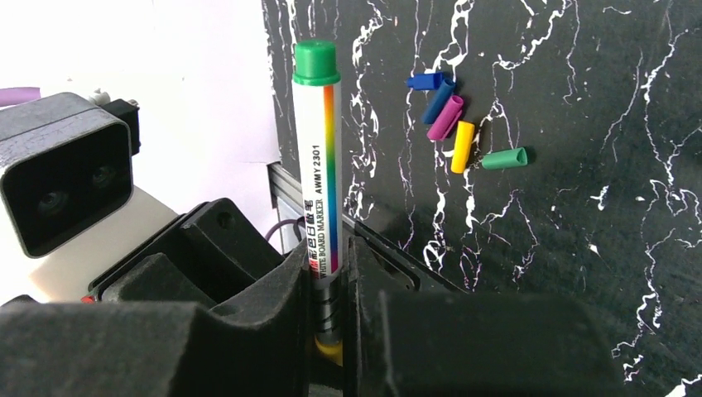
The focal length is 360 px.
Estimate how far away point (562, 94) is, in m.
0.218
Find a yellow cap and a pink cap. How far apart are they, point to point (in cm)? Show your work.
Yellow cap: pixel (466, 128), depth ≈ 27.2 cm
Pink cap: pixel (449, 115), depth ≈ 28.4 cm
Offset in the image plane ≈ 1.6 cm
Depth offset = 28.4 - 27.2 = 1.2 cm
Straight-line distance = √(offset in the image plane² + depth offset²) = √(1.6² + 1.2²) = 2.0 cm
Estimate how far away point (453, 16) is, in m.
0.268
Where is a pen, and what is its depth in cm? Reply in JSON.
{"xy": [315, 76], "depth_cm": 7.5}
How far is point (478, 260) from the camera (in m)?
0.313
